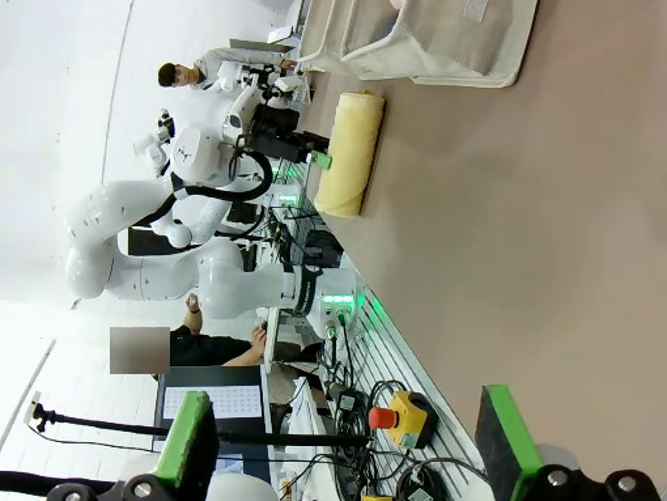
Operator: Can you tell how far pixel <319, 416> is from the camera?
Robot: 51.0in
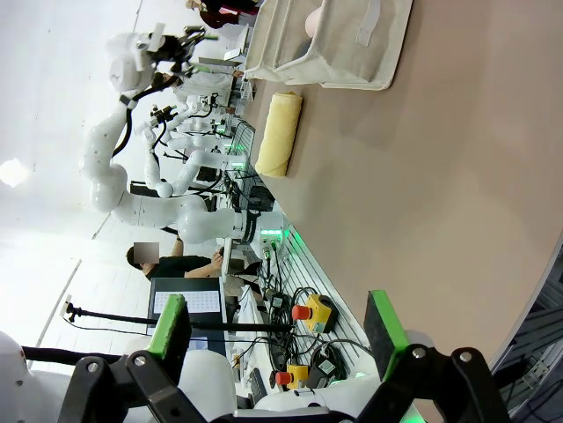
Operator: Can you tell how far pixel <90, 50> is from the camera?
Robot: 138.2in
